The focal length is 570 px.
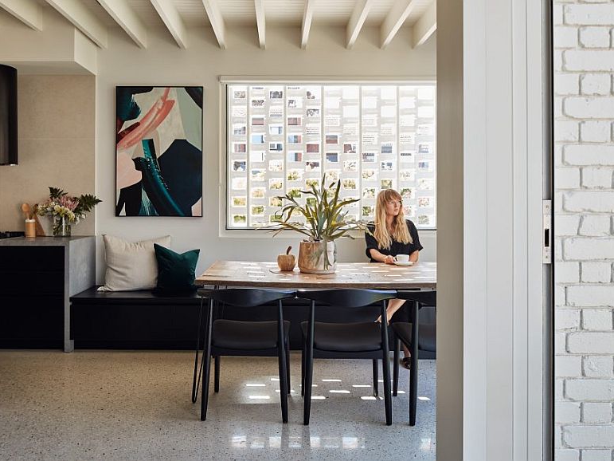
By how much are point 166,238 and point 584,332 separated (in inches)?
182

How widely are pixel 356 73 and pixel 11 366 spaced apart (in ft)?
13.4

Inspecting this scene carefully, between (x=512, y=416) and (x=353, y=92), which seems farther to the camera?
(x=353, y=92)

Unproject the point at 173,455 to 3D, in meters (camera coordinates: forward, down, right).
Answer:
(2.92, 1.15, -0.68)

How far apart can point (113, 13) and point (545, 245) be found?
13.5 feet

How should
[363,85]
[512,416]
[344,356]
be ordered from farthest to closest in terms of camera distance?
[363,85] > [344,356] > [512,416]

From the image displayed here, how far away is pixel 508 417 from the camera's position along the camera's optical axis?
158 centimetres

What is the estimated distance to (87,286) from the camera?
5.50 m

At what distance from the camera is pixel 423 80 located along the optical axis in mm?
5745

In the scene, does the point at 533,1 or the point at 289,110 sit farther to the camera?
the point at 289,110

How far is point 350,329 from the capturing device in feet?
12.0

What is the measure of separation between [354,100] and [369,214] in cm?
117

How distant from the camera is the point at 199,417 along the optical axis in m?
3.47

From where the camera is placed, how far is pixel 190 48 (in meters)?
5.73

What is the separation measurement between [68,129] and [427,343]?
13.6ft

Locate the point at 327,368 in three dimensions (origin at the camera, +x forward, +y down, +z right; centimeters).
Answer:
(467, 112, 17)

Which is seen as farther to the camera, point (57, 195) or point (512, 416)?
point (57, 195)

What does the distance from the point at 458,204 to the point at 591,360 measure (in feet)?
1.85

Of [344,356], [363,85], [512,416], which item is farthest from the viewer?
[363,85]

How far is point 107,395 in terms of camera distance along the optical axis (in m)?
3.87

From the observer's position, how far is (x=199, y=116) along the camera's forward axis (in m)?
5.71

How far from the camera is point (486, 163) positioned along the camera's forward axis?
158 centimetres

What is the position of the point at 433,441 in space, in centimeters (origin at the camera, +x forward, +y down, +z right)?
(318, 116, 70)
